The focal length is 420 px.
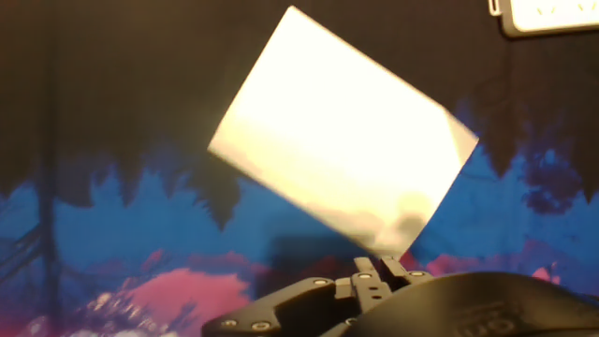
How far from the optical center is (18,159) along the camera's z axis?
38.5cm

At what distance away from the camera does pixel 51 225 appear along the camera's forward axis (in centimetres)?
38.8

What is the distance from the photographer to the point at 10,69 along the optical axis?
0.385 meters

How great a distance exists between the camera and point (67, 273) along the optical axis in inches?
15.32

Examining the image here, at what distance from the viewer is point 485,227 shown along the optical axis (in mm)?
426

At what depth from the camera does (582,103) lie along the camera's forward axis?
0.436 metres

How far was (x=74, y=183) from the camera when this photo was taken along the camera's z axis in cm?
39.0

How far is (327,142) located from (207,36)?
0.497ft

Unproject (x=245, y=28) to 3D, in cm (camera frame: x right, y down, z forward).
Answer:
(-5.7, -13.5, 40.6)

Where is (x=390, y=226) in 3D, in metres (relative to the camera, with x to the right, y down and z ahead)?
(0.083, 0.055, 0.414)

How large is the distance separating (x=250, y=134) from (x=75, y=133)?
0.159m

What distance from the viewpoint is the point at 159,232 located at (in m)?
0.397

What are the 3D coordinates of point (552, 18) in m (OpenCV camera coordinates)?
(0.236, -0.145, 0.406)

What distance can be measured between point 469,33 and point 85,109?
0.377 m

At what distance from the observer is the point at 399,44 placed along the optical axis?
0.419 metres

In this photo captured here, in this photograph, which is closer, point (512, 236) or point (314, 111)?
point (314, 111)

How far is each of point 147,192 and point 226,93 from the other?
11.9 cm

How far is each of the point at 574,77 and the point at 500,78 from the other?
0.080 m

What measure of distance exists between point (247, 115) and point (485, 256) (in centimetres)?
27.4

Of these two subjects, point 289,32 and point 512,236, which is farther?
point 512,236

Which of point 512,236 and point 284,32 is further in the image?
point 512,236
